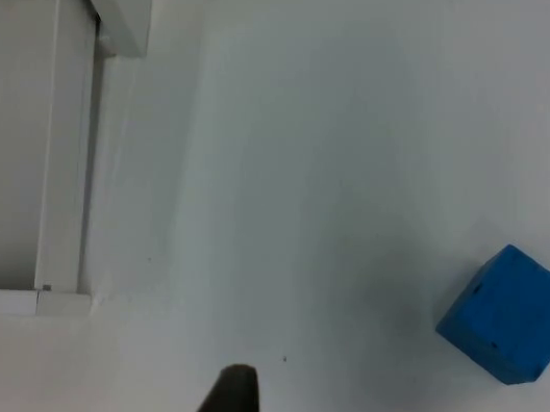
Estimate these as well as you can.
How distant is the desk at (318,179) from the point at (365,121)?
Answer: About 0.049 metres
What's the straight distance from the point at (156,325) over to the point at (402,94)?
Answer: About 0.207 metres
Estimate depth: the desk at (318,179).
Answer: About 0.388 metres
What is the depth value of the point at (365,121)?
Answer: About 0.399 metres
